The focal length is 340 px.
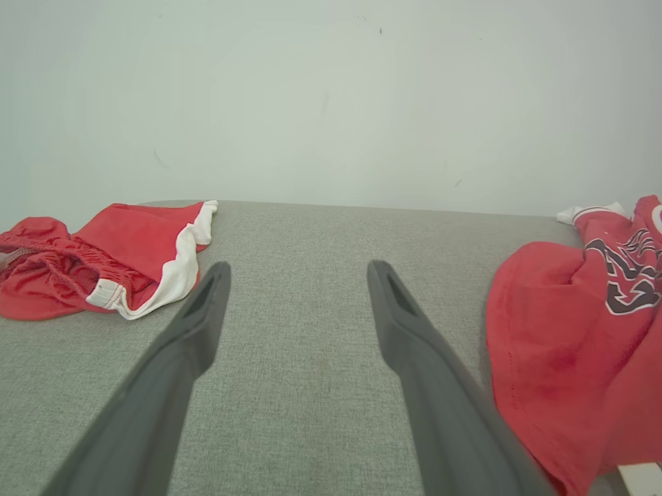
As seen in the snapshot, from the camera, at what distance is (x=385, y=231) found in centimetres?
41.4

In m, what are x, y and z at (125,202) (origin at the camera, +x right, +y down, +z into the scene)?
(-0.421, -0.096, 0.644)

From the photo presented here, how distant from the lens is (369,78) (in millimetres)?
583

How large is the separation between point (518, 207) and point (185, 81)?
67.1cm

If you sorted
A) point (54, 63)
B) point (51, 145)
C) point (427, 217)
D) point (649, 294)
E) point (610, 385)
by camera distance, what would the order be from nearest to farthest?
point (610, 385) → point (649, 294) → point (427, 217) → point (54, 63) → point (51, 145)

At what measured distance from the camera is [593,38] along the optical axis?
576mm

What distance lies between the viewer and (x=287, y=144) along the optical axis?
24.38 inches

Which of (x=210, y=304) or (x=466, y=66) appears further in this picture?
(x=466, y=66)

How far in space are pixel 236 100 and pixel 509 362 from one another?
56.7 centimetres

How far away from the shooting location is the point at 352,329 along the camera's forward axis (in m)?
0.262

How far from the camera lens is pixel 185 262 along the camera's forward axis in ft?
0.948

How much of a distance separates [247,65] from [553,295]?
552mm

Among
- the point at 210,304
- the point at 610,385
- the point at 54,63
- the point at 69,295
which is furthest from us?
the point at 54,63

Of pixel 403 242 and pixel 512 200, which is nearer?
pixel 403 242

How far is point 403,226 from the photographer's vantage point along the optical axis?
434 mm

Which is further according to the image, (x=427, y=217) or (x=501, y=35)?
(x=501, y=35)

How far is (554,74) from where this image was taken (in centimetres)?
59.7

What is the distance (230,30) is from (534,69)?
20.16 inches

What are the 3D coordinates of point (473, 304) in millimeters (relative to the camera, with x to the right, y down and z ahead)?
(123, 50, 299)

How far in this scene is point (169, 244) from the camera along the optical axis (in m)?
0.311

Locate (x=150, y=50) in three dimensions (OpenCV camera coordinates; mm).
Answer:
(-305, -338, 539)

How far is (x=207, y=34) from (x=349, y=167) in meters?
0.330

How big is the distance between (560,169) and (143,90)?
783 millimetres
